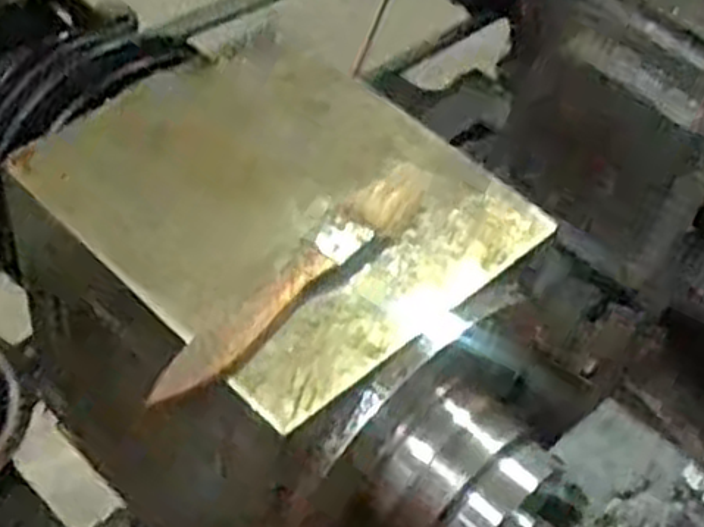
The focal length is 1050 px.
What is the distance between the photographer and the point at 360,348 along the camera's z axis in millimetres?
386

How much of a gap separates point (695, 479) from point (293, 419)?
0.651 feet

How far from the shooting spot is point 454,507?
40.8 centimetres

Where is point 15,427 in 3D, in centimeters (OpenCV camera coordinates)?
(-20.7, 10.1, 62.9)

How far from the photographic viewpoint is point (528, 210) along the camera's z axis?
1.449 feet

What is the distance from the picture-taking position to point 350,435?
383mm

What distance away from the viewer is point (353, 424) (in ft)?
1.255

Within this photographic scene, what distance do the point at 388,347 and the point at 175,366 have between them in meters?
0.080

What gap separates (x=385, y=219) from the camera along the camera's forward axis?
418mm

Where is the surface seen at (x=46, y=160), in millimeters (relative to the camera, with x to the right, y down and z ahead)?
(-125, -42, 427)

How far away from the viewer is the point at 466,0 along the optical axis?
753 mm

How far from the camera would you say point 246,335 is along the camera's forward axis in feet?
1.232

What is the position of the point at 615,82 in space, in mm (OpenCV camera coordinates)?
(144, -99, 600)

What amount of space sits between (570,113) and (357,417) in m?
0.297

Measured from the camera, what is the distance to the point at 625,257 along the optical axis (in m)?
0.630
